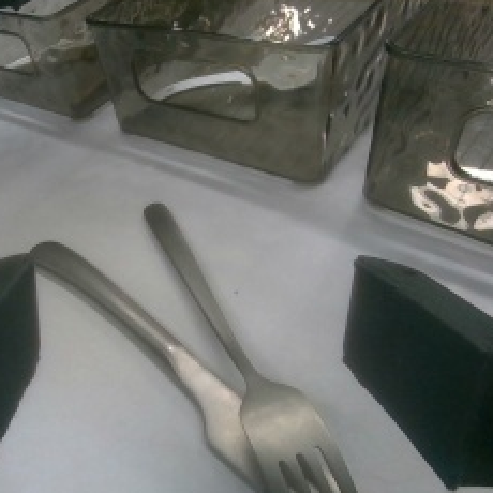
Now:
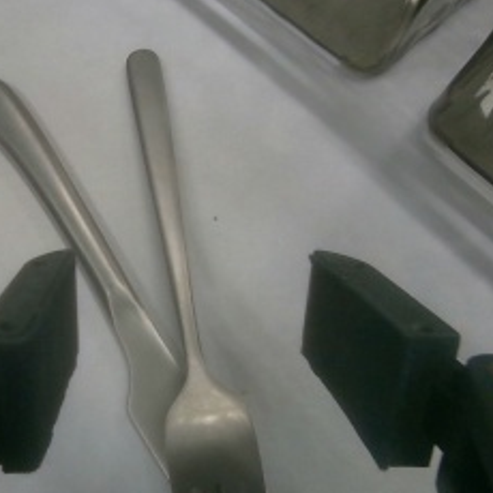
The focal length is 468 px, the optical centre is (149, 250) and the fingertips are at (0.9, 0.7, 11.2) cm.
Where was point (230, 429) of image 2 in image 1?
[301, 418]
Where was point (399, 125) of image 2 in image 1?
[347, 207]
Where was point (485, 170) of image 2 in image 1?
[417, 214]
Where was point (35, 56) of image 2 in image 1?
[77, 224]
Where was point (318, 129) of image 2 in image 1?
[291, 222]
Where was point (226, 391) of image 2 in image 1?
[287, 388]
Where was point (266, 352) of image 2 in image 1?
[308, 371]
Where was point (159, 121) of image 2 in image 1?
[176, 240]
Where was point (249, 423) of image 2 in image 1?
[316, 411]
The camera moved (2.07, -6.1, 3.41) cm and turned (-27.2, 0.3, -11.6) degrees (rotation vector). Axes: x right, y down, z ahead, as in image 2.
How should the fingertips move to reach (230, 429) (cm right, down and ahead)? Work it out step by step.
Match in image 1: (301, 418)
Lens distortion: small
With the camera's turn undone = (301, 418) rotated by (27.2, -0.3, 11.6) degrees = (276, 215)
Disparity in y = 215 − 429 = -214 px
Pixels from centre = 215 − 250 = -35 px
Depth = (focal length × move down − pixels from centre × move ahead) ÷ disparity = (468 × (-6.1) − (-35) × 3.41) ÷ (-214) = (-2854.8 − (-119.35)) ÷ (-214) = -2735.45 ÷ (-214) = 12.8 cm
Right of the camera = (x − centre x) × depth ÷ focal length = (230 − 149) × 12.8 ÷ 468 = 2.2 cm
Down from the camera = (y − centre y) × depth ÷ focal length = (429 − 250) × 12.8 ÷ 468 = 4.9 cm
From the fingertips = (right, down, depth) − fingertips = (2.2, 4.9, 12.8) − (0.9, 0.7, 11.2) = (1.3, 4.2, 1.6) cm
If I closed now, would that point be between the fingertips? no
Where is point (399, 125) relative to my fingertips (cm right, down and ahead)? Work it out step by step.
Match in image 1: (347, 207)
Lens distortion: small
With the camera's turn undone = (347, 207) rotated by (27.2, -0.3, 11.6) degrees = (404, 6)
Disparity in y = 6 − 125 = -119 px
Pixels from centre = 6 − 250 = -244 px
Depth = (focal length × move down − pixels from centre × move ahead) ÷ disparity = (468 × (-6.1) − (-244) × 3.41) ÷ (-119) = (-2854.8 − (-832.04)) ÷ (-119) = -2022.76 ÷ (-119) = 17.0 cm
Right of the camera = (x − centre x) × depth ÷ focal length = (399 − 149) × 17.0 ÷ 468 = 9.1 cm
Down from the camera = (y − centre y) × depth ÷ focal length = (125 − 250) × 17.0 ÷ 468 = -4.5 cm
From the fingertips = (right, down, depth) − fingertips = (9.1, -4.5, 17.0) − (0.9, 0.7, 11.2) = (8.2, -5.2, 5.8) cm
If I closed now, would that point be between the fingertips? no
